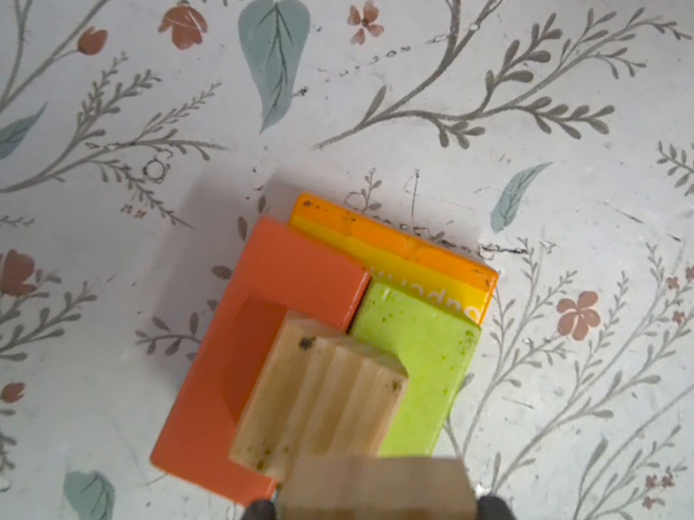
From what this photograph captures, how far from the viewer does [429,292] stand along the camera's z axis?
0.155 metres

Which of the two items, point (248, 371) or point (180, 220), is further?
point (180, 220)

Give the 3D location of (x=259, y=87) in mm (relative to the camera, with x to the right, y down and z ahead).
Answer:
(-24, -46, 160)

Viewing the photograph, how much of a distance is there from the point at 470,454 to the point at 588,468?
0.124 ft

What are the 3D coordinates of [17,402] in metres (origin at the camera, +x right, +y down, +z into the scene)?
(-0.089, 0.036, 0.169)

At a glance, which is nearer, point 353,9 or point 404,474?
point 404,474

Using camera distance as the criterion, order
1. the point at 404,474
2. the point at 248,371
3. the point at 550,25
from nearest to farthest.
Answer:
the point at 404,474
the point at 248,371
the point at 550,25

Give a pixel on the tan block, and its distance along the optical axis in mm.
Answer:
(321, 411), 128 mm

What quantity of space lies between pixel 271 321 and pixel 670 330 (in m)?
0.123

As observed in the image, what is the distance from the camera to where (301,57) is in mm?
159

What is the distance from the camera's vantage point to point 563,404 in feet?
0.580

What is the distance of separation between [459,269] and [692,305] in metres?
0.081

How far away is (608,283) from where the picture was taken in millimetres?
172

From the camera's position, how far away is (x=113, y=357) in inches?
6.64

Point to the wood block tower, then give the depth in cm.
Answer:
(330,344), 12.6 cm

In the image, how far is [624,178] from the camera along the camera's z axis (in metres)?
0.168

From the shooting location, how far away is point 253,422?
127mm

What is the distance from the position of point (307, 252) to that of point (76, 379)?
79 millimetres

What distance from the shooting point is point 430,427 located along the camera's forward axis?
5.69 inches
